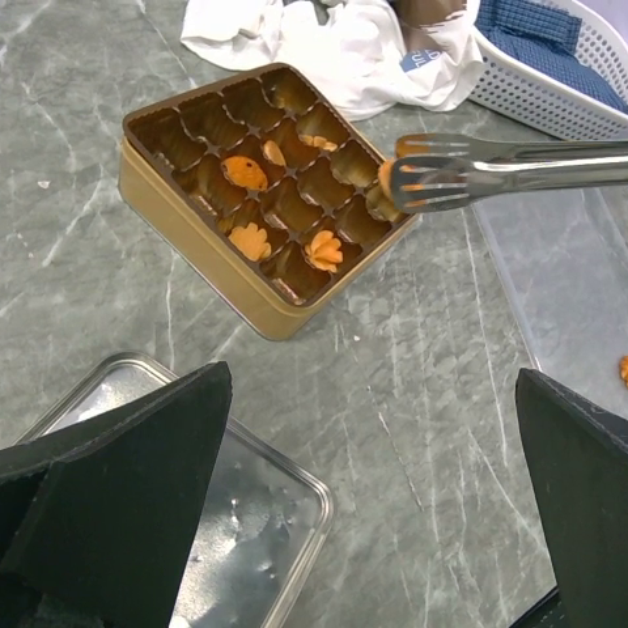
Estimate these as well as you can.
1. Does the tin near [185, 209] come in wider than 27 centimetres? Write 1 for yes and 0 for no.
0
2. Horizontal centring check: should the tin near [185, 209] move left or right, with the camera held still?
Right
